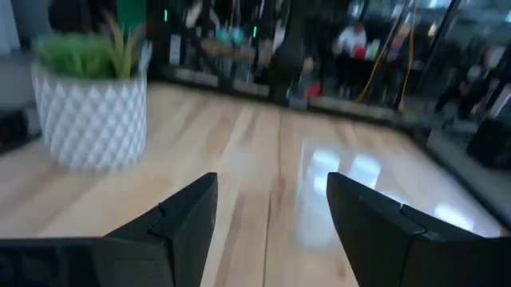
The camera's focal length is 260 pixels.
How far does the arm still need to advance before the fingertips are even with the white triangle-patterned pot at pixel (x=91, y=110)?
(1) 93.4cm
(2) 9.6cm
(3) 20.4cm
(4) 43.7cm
3
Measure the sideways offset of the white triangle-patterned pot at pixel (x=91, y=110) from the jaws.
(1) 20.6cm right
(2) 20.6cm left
2
